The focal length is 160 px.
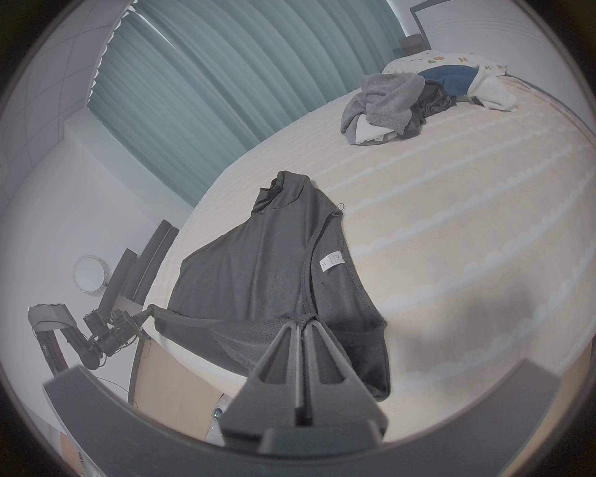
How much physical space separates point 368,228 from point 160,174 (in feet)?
9.093

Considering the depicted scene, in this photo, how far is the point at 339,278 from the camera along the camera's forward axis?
0.185 meters

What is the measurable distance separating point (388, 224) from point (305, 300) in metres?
0.147

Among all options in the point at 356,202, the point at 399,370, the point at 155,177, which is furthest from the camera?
the point at 155,177

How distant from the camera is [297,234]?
26.9 cm

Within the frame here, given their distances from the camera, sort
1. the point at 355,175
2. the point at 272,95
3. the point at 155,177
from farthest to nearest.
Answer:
1. the point at 155,177
2. the point at 272,95
3. the point at 355,175

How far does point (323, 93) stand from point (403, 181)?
1454mm

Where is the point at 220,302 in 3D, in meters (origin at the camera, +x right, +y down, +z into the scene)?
(-0.145, 0.118, 0.271)

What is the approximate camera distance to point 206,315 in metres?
0.271

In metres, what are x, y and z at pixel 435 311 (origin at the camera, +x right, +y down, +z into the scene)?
(0.129, 0.068, 0.115)

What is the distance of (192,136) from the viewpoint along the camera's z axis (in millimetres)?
1423

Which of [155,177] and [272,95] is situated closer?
[272,95]

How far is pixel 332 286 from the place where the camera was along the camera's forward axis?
0.607 feet

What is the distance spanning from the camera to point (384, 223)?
201 mm

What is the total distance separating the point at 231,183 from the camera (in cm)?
85.8

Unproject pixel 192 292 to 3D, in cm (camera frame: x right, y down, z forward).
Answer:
(-27.4, 14.0, 36.1)

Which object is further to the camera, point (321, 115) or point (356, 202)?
point (321, 115)

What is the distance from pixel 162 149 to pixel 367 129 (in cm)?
238.6

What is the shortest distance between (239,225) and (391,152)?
401 millimetres

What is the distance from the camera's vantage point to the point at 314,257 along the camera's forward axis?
22.4 cm

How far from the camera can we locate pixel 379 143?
30.5 cm

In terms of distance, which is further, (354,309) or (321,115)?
(321,115)

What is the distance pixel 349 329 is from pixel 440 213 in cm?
17.5
